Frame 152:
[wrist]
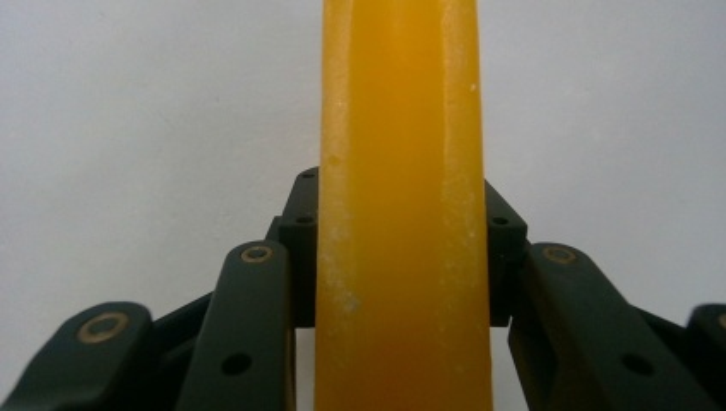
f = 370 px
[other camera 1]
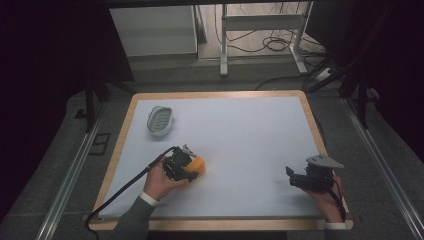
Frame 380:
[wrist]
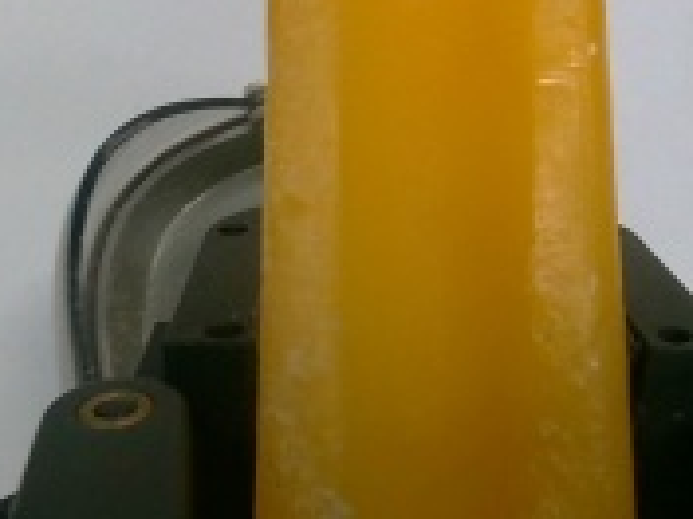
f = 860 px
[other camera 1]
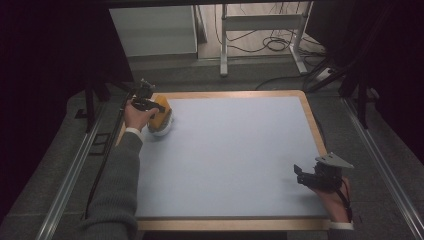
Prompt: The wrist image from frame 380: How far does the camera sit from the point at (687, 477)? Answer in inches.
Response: 3.2 inches

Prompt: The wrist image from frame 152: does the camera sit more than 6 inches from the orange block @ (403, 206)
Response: no

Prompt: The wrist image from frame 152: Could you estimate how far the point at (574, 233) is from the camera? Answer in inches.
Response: 5.4 inches

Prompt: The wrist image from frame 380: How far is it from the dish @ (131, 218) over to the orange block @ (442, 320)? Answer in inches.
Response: 3.6 inches

